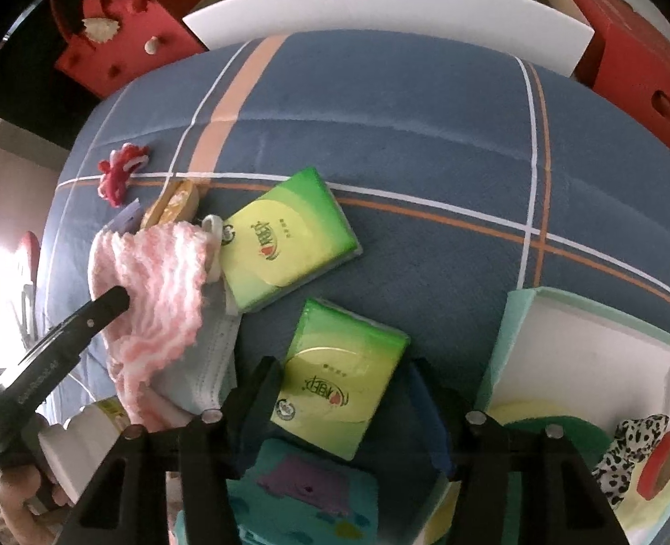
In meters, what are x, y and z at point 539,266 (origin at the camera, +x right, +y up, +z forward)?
(0.106, 0.005, 0.118)

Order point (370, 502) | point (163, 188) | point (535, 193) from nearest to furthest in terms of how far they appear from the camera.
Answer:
point (370, 502)
point (535, 193)
point (163, 188)

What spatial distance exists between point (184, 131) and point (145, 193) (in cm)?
5.9

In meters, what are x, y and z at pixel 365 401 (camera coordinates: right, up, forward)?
(0.013, -0.055, 0.110)

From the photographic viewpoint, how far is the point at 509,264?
0.122 meters

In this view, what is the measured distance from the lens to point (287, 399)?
0.117 metres

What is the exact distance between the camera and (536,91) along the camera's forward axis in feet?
0.420

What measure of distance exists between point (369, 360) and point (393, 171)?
0.097m

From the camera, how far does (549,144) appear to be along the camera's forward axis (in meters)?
0.123

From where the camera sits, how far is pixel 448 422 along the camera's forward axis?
0.235 feet

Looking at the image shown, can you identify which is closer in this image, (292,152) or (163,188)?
(292,152)

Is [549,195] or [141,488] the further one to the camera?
[549,195]

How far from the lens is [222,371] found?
5.10 inches

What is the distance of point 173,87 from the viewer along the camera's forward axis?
0.666 ft

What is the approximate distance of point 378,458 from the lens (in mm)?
124

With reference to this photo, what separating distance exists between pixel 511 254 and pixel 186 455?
0.514 feet

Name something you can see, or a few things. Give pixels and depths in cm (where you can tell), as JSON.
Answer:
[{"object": "green tissue pack", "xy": [340, 378], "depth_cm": 11.3}, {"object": "white tray", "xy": [578, 355], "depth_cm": 10.2}, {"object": "spotted cloth", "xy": [629, 447]}]

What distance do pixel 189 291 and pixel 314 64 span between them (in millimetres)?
177
